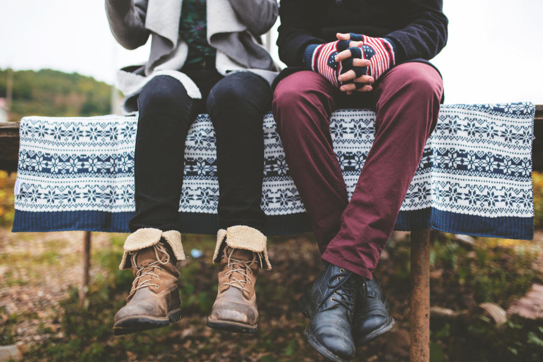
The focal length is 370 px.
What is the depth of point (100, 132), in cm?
102.0
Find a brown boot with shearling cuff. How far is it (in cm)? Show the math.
Position in the image: (238, 279)
Edges: (232, 331), (244, 225)
Apparent size = sqrt((244 - 232)^2 + (331 - 225)^2) = 107 px
Actual size: about 22.2 cm
Depth = focal length * actual size / apparent size = 370 * 22.2 / 107 = 76.8 cm
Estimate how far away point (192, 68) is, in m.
1.107
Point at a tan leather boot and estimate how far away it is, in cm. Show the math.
Position in the image: (150, 281)
Edges: (141, 330), (159, 231)
Apparent size = sqrt((159 - 141)^2 + (330 - 231)^2) = 101 px
Actual size: about 20.9 cm
Depth = focal length * actual size / apparent size = 370 * 20.9 / 101 = 76.6 cm
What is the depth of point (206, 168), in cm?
98.6
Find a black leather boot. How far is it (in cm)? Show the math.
Position in the image: (370, 313)
Edges: (369, 341), (373, 274)
Apparent size = sqrt((373 - 369)^2 + (341 - 274)^2) = 67 px
Actual size: about 13.5 cm
Depth = focal length * actual size / apparent size = 370 * 13.5 / 67 = 74.6 cm
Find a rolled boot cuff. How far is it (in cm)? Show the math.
Position in the image: (150, 241)
Edges: (123, 248), (180, 238)
Apparent size = sqrt((180 - 123)^2 + (248 - 238)^2) = 58 px
Actual size: about 12.1 cm
Depth = focal length * actual size / apparent size = 370 * 12.1 / 58 = 77.2 cm
